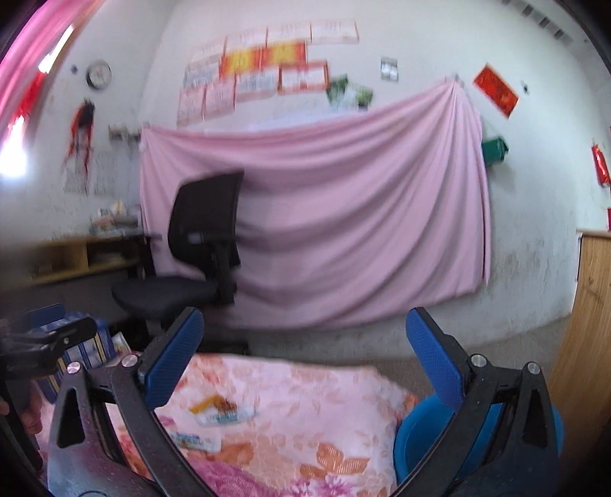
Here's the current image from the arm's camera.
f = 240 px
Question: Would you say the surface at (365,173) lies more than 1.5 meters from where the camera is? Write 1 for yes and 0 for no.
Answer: 0

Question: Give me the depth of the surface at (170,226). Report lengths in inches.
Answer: 41.7

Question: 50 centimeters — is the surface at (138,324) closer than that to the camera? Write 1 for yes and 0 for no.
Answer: 0

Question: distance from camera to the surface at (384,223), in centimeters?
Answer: 99.6

